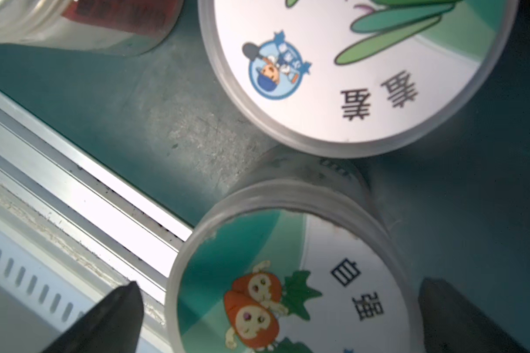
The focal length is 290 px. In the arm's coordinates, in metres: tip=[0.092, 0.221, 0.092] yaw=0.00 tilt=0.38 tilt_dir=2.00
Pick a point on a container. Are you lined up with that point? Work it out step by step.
Container: at (293, 310)
Going straight down, the gripper lands at: (273, 304)
Offset right in the picture: about 0.007 m
Offset up in the picture: about 0.004 m
Picture right, in the arm's axes = (cos(yaw), sin(yaw)) = (cos(0.00), sin(0.00)) = (1.000, 0.000)
Picture up, in the arm's axes = (-sin(yaw), cos(yaw)) = (0.000, 1.000)
Move = offset right * picture right + offset up * picture up = 0.007 * (1.000, 0.000) + 0.004 * (0.000, 1.000) = (0.007, 0.004) m
Goal = tip + move = (0.092, 0.221) + (0.007, 0.004) = (0.099, 0.225) m
Distance to move = sqrt(0.007^2 + 0.004^2) = 0.008 m
Lined up (within 0.02 m)? 0.008 < 0.02, so yes
